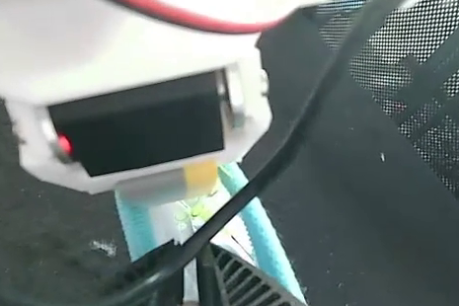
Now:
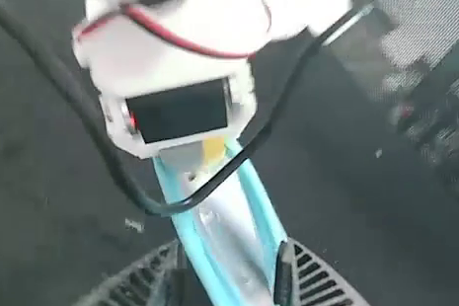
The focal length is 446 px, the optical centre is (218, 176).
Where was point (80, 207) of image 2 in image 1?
[38, 228]
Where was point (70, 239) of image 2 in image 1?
[26, 267]
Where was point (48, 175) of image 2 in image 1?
[0, 190]
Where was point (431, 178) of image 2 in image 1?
[422, 181]
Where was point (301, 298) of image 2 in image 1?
on the gripper
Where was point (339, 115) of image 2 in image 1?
[324, 115]
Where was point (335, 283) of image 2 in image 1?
on the gripper
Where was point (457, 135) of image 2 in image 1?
[447, 135]
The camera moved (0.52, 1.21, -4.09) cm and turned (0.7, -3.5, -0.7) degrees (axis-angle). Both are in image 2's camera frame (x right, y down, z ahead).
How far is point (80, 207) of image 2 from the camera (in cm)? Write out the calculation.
Match in image 1: (38, 228)
Lens distortion: small
Corrected for the turn = (38, 228) rotated by (-0.7, 3.5, 0.7) degrees = (68, 230)
Shift in y = 230 - 207 = 23 px
Pixels from centre = 230 - 176 = 54 px
Depth = (focal length * move down - pixels from centre * move ahead) / shift = (446 * 1.21 - 54 * (-4.09)) / 23 = (539.66 - (-220.86)) / 23 = 760.52 / 23 = 33.1 cm
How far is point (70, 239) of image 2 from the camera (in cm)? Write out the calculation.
Match in image 1: (26, 267)
Lens distortion: small
Corrected for the turn = (26, 267) rotated by (-0.7, 3.5, 0.7) degrees = (56, 268)
Shift in y = 268 - 239 = 29 px
Pixels from centre = 268 - 176 = 92 px
Depth = (focal length * move down - pixels from centre * move ahead) / shift = (446 * 1.21 - 92 * (-4.09)) / 29 = (539.66 - (-376.28)) / 29 = 915.94 / 29 = 31.6 cm
